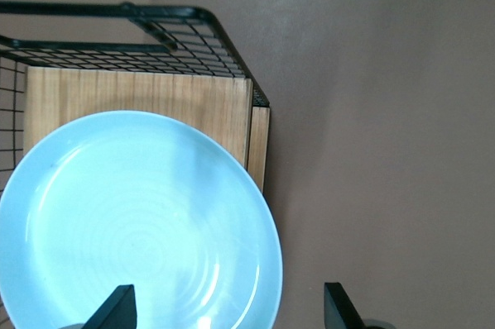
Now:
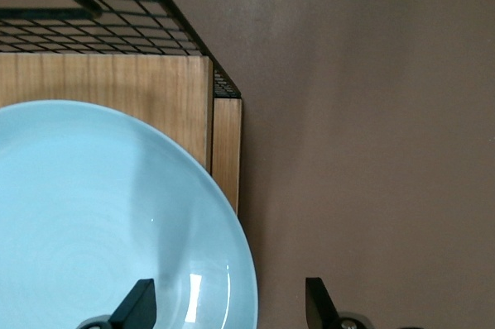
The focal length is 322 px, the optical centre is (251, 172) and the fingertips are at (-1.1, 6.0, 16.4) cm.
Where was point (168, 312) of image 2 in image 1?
[207, 284]
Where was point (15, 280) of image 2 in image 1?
[85, 251]
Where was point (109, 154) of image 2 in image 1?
[167, 154]
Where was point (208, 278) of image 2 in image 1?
[241, 260]
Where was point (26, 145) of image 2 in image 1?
[103, 144]
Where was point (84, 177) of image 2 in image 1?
[144, 171]
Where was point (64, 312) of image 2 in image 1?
[122, 279]
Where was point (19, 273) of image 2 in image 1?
[89, 245]
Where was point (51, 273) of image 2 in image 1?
[114, 247]
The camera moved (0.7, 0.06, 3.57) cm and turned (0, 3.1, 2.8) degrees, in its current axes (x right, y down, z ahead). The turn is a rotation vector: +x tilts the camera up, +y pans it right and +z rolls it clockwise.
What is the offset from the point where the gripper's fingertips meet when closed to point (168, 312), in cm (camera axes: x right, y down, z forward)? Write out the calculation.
Match in image 1: (207, 284)
Lens distortion: small
With the camera's turn undone = (207, 284) rotated by (0, -3.1, -2.8) degrees = (195, 287)
Shift in x = 195 − 168 = 27 px
Pixels from centre = 195 − 251 = -56 px
Depth = (focal length × move right − pixels from centre × move ahead) ÷ shift = (322 × 0.7 − (-56) × 3.57) ÷ 27 = (225.4 − (-199.92)) ÷ 27 = 425.32 ÷ 27 = 15.8 cm
Right of the camera = (x − centre x) × depth ÷ focal length = (168 − 251) × 15.8 ÷ 322 = -4.1 cm
Down from the camera = (y − centre y) × depth ÷ focal length = (312 − 172) × 15.8 ÷ 322 = 6.9 cm
Offset = (right, down, depth) − fingertips = (-4.1, 6.9, 15.8) − (-1.1, 6.0, 16.4) = (-3.0, 0.9, -0.6) cm
Between the fingers? maybe
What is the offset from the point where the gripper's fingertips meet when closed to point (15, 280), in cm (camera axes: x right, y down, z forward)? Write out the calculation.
Match in image 1: (85, 251)
Lens distortion: small
With the camera's turn undone = (85, 251) rotated by (0, -3.1, -2.8) degrees = (67, 262)
Shift in x = 67 − 15 = 52 px
Pixels from centre = 67 − 251 = -184 px
Depth = (focal length × move right − pixels from centre × move ahead) ÷ shift = (322 × 0.7 − (-184) × 3.57) ÷ 52 = (225.4 − (-656.88)) ÷ 52 = 882.28 ÷ 52 = 17.0 cm
Right of the camera ≈ -12.6 cm
Down from the camera ≈ 5.8 cm
Offset = (right, down, depth) − fingertips = (-12.6, 5.8, 17.0) − (-1.1, 6.0, 16.4) = (-11.5, -0.2, 0.6) cm
Between the fingers? no
